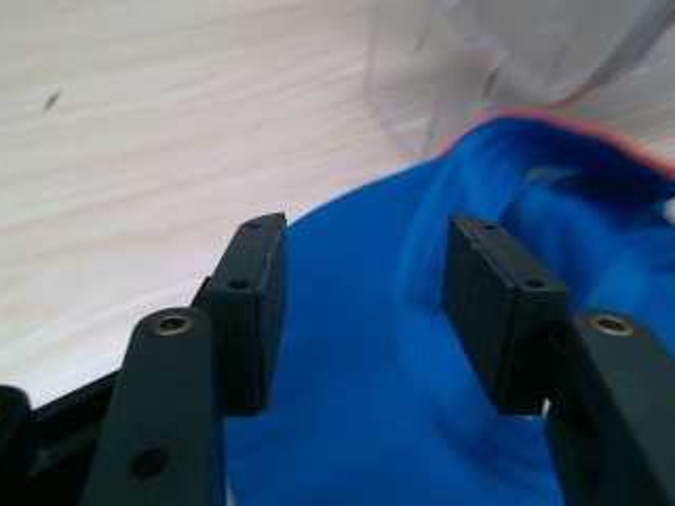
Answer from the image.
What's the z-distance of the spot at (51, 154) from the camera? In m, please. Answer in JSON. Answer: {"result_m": 0.238}
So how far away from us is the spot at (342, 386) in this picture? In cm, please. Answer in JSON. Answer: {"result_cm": 15.8}
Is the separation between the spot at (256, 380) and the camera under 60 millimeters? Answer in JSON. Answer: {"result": false}
